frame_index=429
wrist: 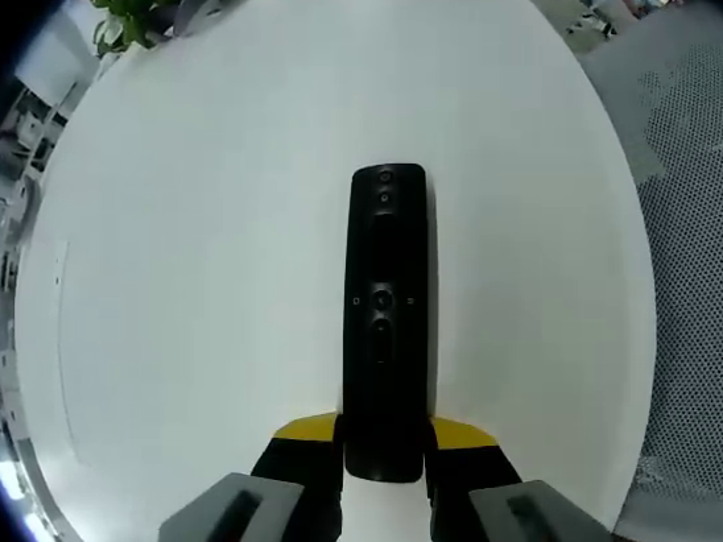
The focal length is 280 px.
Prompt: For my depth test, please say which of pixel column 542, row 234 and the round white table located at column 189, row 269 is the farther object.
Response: The round white table located at column 189, row 269.

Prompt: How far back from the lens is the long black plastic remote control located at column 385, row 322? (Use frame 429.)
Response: About 112 millimetres.

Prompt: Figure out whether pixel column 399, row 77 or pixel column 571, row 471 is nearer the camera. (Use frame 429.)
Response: Pixel column 571, row 471.

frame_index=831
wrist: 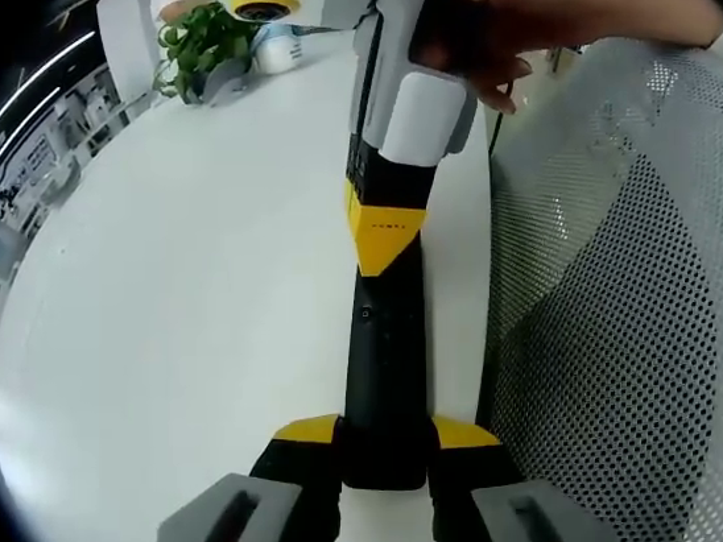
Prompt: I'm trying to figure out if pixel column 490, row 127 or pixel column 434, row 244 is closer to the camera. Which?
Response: Pixel column 434, row 244.

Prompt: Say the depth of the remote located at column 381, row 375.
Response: About 120 millimetres.

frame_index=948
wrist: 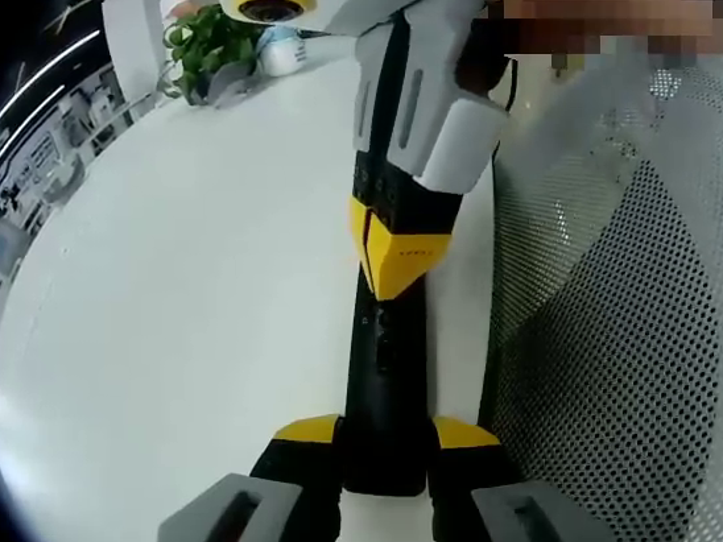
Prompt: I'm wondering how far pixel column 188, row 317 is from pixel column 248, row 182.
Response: About 147 millimetres.

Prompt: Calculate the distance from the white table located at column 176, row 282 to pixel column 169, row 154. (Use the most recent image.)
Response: About 304 millimetres.

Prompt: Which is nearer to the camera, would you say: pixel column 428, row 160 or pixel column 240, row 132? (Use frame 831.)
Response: Pixel column 428, row 160.

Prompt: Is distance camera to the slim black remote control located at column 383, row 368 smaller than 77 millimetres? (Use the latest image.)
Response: No.

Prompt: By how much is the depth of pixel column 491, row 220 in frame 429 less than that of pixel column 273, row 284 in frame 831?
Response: 41 millimetres.

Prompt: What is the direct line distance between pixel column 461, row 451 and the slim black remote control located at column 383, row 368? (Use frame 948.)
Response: About 56 millimetres.

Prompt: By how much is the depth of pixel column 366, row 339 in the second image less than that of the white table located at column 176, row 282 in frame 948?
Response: 61 millimetres.

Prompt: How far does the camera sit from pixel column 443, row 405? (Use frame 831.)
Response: About 120 millimetres.

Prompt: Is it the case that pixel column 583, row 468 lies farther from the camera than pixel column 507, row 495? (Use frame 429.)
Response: Yes.

